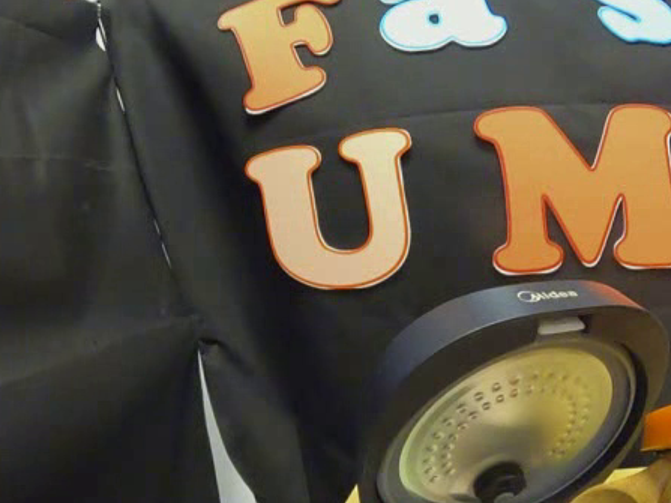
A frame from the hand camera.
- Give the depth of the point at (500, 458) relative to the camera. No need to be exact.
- Approx. 32 cm
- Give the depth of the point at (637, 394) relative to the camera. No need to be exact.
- Approx. 30 cm
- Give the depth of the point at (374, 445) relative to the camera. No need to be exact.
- Approx. 27 cm
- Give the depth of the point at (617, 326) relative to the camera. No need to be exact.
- Approx. 26 cm
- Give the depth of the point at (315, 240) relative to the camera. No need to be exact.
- Approx. 93 cm
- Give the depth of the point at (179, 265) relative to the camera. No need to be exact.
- Approx. 102 cm
